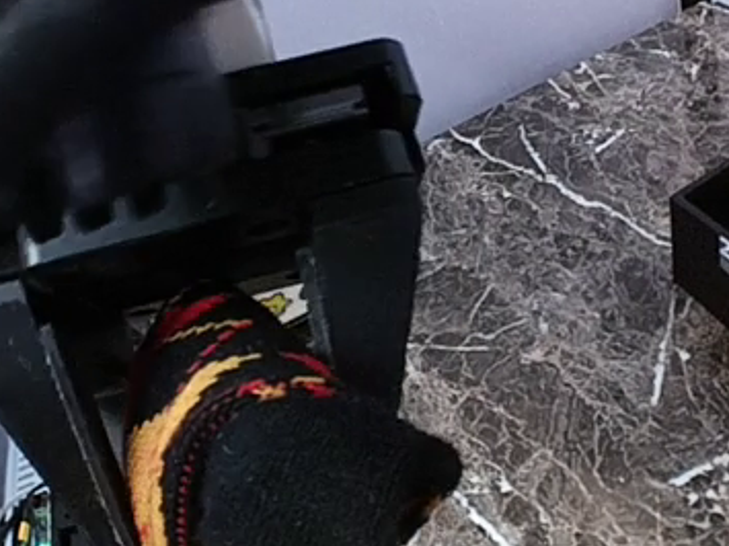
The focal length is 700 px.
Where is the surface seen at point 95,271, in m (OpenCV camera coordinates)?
(-0.047, 0.000, 0.116)

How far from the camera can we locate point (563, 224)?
21.06 inches

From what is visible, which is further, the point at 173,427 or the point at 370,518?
the point at 173,427

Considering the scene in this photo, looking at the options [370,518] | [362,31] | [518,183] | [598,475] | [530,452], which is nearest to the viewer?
[370,518]

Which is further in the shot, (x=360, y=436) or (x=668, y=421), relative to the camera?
(x=668, y=421)

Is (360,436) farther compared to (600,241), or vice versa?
(600,241)

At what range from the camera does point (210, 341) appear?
0.375 feet

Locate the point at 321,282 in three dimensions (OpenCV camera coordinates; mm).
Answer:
(-7, 2, 117)

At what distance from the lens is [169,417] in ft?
0.34

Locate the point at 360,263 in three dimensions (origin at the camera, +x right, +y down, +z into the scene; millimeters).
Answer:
(-1, -2, 117)

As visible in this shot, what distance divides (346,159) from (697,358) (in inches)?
14.52

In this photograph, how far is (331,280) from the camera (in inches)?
4.60

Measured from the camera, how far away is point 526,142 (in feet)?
2.05

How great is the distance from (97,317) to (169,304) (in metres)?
0.01

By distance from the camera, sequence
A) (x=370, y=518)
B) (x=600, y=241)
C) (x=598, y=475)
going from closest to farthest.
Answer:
1. (x=370, y=518)
2. (x=598, y=475)
3. (x=600, y=241)

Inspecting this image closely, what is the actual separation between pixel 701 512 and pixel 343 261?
1.059 ft

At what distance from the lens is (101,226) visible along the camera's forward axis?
111mm

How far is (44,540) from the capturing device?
457 millimetres

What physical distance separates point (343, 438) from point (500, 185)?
0.54 meters

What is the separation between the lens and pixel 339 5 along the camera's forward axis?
621 millimetres

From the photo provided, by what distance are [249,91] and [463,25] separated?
603mm

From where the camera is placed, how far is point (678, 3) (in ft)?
2.46

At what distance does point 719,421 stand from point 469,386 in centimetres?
16.4
